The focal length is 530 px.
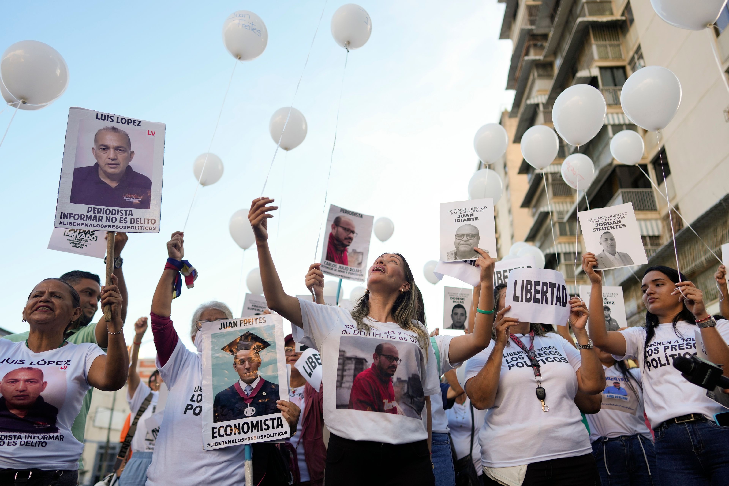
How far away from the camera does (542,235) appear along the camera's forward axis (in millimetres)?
25594

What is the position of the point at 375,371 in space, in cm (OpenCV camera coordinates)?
(6, 69, 284)

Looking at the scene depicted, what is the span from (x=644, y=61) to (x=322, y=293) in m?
17.9

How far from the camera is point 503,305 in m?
3.88

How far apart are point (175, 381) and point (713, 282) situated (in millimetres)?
12705

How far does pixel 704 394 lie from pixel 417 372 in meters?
1.92

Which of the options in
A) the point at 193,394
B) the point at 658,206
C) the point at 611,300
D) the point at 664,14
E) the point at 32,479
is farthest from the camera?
the point at 658,206

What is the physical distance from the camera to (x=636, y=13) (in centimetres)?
1795

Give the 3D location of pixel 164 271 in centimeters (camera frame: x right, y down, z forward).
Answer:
(-125, 18, 331)

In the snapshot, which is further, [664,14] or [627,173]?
[627,173]

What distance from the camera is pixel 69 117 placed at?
10.8 ft

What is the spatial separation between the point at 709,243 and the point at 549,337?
1071cm

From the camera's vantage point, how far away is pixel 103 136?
3.37m

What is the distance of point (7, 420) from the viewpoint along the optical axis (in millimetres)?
2848

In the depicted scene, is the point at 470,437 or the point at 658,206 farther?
the point at 658,206

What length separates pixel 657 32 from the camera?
1606 cm

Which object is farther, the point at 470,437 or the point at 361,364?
the point at 470,437

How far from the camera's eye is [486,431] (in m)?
3.38

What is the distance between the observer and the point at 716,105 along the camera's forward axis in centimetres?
1266

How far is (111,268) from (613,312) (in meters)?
5.26

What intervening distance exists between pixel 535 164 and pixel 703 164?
27.9 feet

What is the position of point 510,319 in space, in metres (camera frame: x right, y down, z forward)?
(0.93, 0.49, 3.37)

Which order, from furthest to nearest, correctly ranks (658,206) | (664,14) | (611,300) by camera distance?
1. (658,206)
2. (611,300)
3. (664,14)
